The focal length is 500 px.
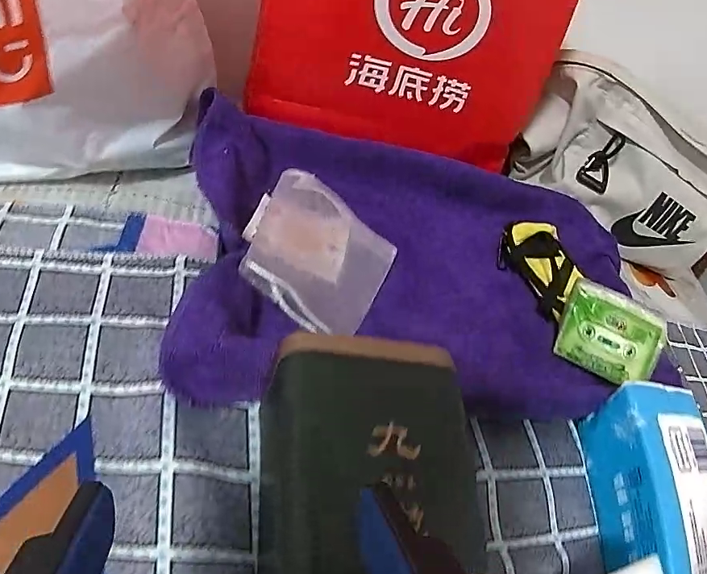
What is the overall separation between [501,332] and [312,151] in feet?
0.611

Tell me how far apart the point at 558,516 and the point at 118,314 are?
272 millimetres

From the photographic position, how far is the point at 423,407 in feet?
0.623

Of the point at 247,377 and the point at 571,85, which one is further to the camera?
the point at 571,85

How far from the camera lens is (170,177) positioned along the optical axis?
0.329 meters

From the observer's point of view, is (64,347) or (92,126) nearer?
(64,347)

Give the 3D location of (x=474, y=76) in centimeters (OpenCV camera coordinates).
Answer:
(10.0, -16.2, 35.3)

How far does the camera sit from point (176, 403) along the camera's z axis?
8.45 inches

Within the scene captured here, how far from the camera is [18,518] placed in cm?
15.3

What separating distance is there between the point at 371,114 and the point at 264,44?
0.314 ft

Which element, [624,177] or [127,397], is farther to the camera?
[624,177]

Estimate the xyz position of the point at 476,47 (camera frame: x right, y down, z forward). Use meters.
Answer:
(0.100, -0.179, 0.334)

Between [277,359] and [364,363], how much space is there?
0.035 m

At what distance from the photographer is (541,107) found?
428 mm

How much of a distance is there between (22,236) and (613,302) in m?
0.379

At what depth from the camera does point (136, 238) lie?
27.9 centimetres

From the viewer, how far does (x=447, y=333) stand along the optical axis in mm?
306

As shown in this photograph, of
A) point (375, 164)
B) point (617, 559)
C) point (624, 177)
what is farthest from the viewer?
point (624, 177)

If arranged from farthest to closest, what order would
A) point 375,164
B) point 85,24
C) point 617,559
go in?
point 375,164, point 617,559, point 85,24

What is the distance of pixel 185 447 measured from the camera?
0.663 feet

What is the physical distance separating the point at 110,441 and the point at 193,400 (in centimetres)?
4.3

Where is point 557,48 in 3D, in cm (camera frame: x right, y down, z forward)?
(17.2, -19.2, 34.2)

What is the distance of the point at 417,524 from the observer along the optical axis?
15.4 centimetres
